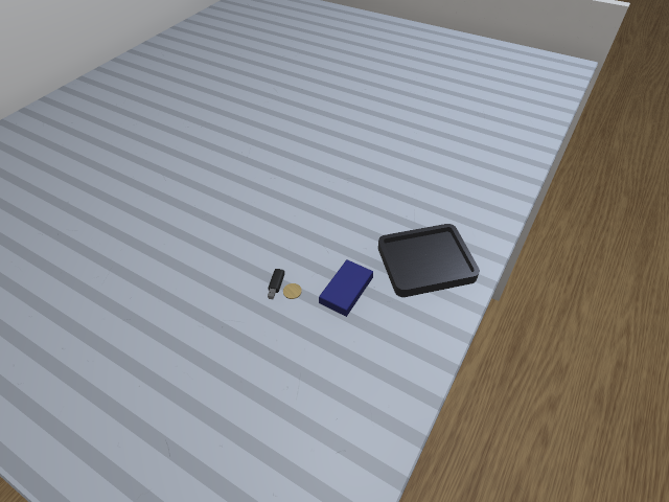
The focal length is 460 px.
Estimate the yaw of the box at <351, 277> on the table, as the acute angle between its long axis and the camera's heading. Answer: 32 deg
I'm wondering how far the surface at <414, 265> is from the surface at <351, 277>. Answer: 90 millimetres
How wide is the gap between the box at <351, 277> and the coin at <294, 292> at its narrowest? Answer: 28 millimetres
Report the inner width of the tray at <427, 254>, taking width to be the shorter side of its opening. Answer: 83 millimetres
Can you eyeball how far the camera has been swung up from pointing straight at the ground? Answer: 41 deg
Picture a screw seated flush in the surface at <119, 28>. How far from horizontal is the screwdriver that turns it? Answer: 0 deg
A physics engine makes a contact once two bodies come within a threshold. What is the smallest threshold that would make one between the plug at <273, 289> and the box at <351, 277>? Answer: 55 millimetres
